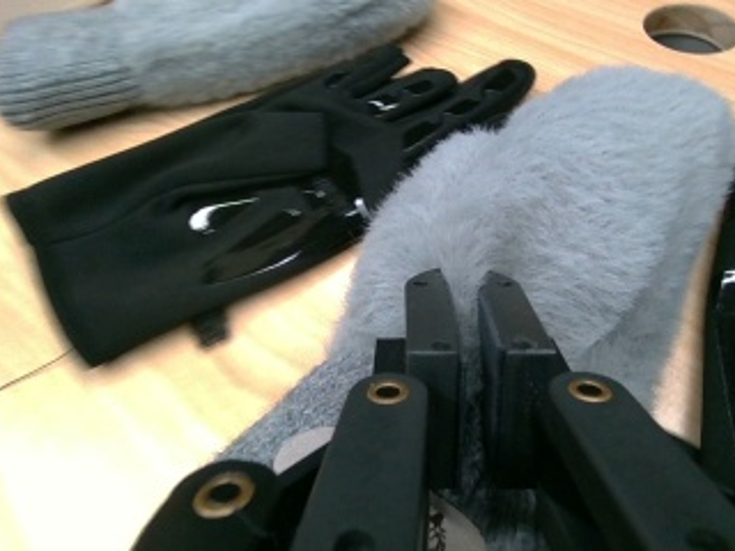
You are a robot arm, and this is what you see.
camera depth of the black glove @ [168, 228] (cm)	19
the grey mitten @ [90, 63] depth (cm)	23
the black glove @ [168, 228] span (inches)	9
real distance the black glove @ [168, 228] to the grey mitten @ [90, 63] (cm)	10
